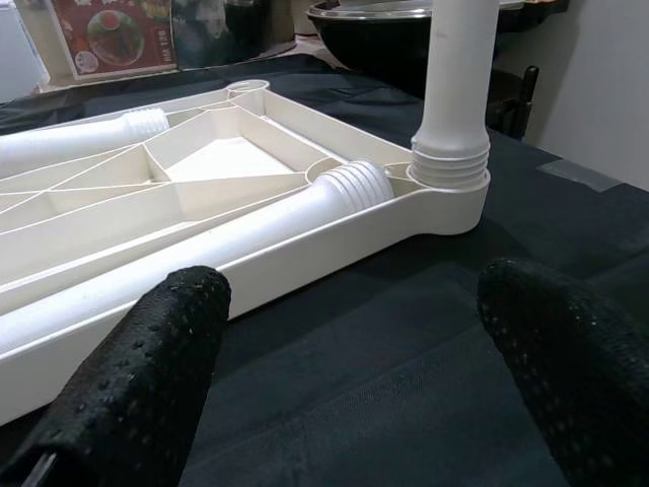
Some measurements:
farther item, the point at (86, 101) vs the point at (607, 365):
The point at (86, 101)
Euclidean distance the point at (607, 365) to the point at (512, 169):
31 cm
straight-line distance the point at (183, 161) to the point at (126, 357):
36 cm
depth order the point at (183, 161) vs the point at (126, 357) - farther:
The point at (183, 161)
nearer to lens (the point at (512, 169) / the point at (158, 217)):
The point at (158, 217)
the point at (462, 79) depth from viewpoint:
22 cm
